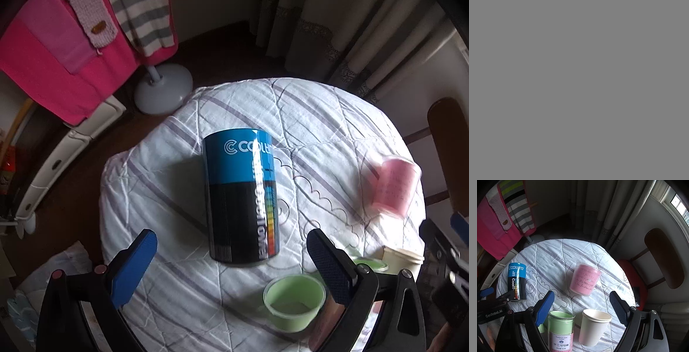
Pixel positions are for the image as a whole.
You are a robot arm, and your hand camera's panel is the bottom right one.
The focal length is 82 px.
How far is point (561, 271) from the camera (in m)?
0.23
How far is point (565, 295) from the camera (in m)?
0.22
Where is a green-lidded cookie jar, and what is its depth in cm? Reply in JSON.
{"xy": [561, 329], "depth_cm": 13.9}
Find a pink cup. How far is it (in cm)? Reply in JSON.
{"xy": [584, 279], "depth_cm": 18.0}
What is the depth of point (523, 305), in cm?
19.7
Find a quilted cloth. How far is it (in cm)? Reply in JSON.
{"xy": [559, 254], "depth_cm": 25.0}
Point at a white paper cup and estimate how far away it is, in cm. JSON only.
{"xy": [593, 327], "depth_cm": 14.2}
